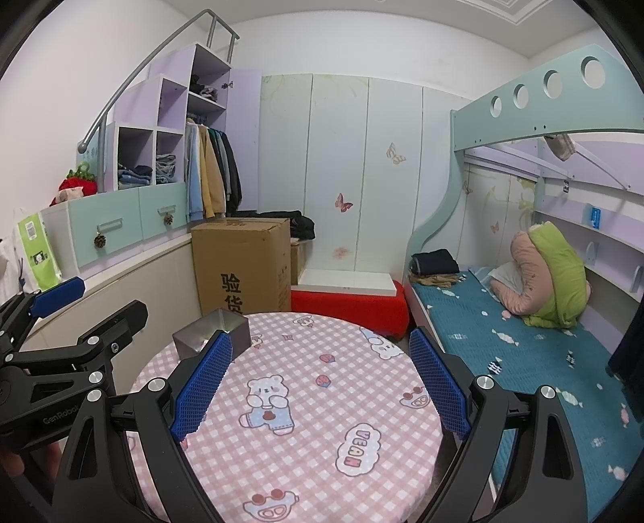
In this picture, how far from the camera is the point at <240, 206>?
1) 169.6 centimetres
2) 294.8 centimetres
1
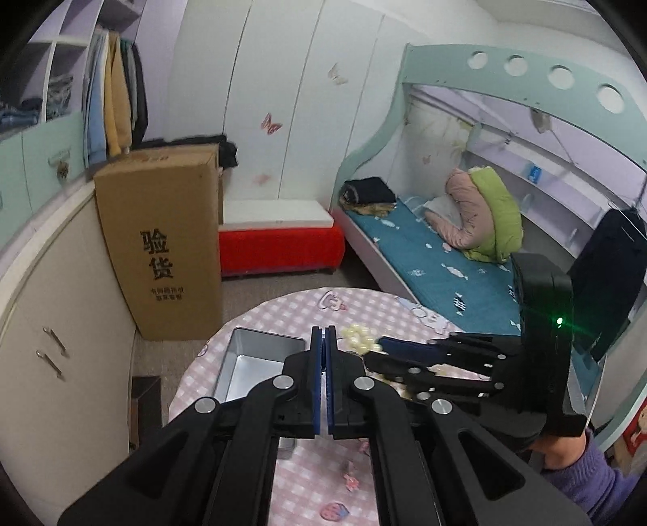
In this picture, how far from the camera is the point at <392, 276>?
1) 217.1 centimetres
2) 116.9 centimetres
2
